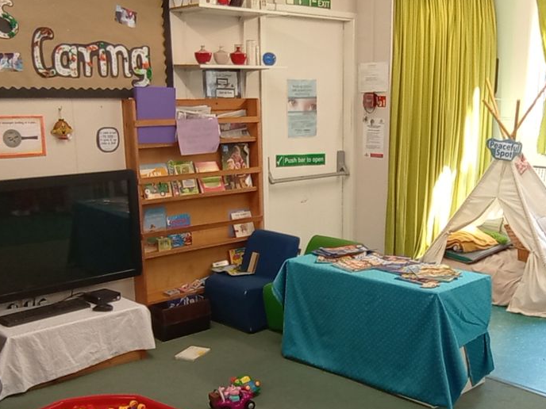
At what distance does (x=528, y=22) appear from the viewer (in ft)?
21.4

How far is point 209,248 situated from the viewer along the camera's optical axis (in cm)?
528

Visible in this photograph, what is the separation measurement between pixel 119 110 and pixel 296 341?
1970 millimetres

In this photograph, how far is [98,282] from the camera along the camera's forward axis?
4.59m

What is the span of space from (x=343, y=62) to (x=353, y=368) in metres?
3.05

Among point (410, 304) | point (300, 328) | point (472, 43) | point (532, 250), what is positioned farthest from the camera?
point (472, 43)

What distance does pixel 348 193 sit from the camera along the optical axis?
20.8 ft

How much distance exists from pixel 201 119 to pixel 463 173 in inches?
118

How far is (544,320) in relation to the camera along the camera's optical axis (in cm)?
515

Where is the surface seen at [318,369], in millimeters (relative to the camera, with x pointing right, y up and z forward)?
(299, -1065, 4251)

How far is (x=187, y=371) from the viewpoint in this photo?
14.0 ft

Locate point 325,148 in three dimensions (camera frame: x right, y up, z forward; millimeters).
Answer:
(485, 479, 6092)

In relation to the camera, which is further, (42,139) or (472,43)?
(472,43)

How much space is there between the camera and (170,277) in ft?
16.8

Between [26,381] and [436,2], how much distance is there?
461 centimetres

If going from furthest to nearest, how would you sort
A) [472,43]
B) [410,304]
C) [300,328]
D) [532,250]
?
[472,43], [532,250], [300,328], [410,304]

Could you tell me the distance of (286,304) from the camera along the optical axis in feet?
14.5

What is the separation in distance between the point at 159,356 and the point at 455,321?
2.02 meters

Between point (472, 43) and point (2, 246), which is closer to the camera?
point (2, 246)

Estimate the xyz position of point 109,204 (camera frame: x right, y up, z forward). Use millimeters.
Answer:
(-1064, -14, 4578)

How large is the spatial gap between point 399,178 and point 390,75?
903 millimetres

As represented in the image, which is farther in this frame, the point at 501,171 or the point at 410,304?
the point at 501,171

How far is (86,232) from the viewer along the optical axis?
4.48m
